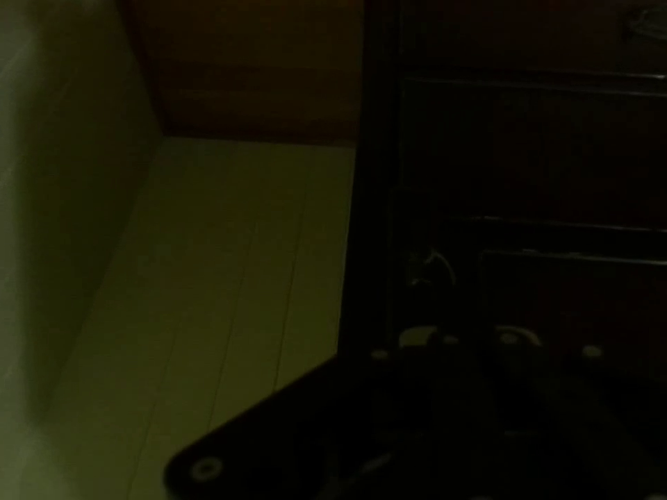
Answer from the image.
Question: Determine the distance from the spot at (69, 163) to the spot at (563, 222). Use mm.
Answer: 780

Question: I want the depth gap: how far behind the spot at (79, 374) is the spot at (155, 223)? Use mm.
Answer: 173

Question: the spot at (563, 222) further than 450 millimeters from cam
(Y/N)
Answer: N.

Question: Say the depth of the spot at (113, 168). Use mm.
Answer: 932

Question: What's the z-distance of the spot at (235, 38) from the camera? Use mm.
Answer: 921

Question: From this vantage point, how far off is the spot at (69, 163)? Use mm.
Answer: 814

Question: Estimate the camera's range to the spot at (107, 239). Use mm.
Answer: 928

Question: Estimate the real-world distance between the spot at (79, 374) and the spot at (107, 239). Use mm.
Answer: 243

